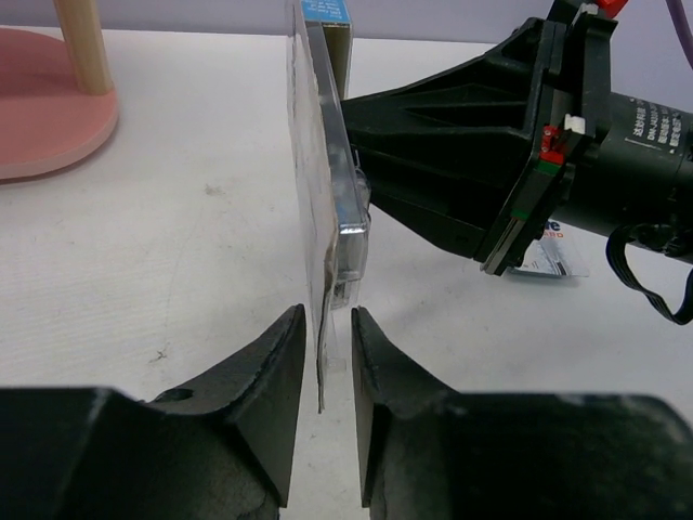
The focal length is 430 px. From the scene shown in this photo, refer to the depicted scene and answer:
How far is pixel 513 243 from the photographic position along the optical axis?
0.177 meters

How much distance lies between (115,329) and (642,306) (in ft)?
1.891

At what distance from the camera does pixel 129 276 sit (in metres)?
0.351

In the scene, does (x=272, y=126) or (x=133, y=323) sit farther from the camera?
(x=272, y=126)

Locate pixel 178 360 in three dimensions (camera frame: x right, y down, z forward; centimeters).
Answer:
(-12.8, 7.3, 32.8)

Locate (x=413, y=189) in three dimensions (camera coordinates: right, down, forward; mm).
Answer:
(29, -32, 177)

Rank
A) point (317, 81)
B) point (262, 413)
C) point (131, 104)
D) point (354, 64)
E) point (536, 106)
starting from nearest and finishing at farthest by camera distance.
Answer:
point (262, 413) < point (317, 81) < point (536, 106) < point (131, 104) < point (354, 64)

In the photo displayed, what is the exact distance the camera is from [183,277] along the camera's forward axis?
0.364 metres

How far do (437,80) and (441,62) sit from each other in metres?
0.576

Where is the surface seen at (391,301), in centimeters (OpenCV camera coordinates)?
(4.6, 3.6, 41.5)

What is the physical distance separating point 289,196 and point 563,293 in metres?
0.330

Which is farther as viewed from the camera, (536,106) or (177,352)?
(177,352)

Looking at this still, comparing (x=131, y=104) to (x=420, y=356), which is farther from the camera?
(x=131, y=104)

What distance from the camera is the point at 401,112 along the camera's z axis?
0.170 m

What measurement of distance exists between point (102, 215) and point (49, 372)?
0.464 ft

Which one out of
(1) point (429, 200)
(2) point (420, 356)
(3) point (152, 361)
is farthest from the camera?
(2) point (420, 356)

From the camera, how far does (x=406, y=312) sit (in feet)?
1.354

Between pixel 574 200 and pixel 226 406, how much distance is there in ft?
0.530

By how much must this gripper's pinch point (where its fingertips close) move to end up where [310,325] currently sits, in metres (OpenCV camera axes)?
(-0.025, 0.036, 0.226)

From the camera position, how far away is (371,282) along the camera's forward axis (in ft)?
1.374

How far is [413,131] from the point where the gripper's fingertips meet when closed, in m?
0.073

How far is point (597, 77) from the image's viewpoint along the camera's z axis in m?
0.157

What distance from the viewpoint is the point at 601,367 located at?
1.465 feet

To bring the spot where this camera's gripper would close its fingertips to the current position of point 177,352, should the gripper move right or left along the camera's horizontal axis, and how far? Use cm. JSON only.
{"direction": "left", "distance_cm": 12.5}

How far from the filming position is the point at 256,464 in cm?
7.0

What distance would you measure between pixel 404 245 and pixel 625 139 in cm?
30.2

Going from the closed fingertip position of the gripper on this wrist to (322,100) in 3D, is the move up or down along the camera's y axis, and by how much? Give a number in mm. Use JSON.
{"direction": "up", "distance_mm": 67}
